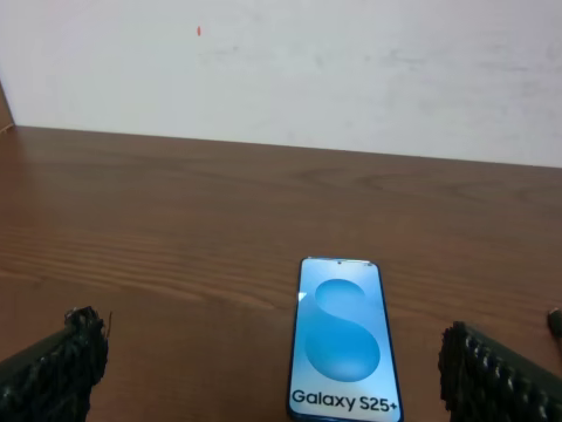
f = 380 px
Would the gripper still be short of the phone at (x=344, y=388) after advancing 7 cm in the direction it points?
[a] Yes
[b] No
[a] Yes
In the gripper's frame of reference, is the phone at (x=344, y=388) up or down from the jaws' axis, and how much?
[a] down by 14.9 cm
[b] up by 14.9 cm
[a] down by 14.9 cm
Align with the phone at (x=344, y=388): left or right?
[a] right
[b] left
[a] right
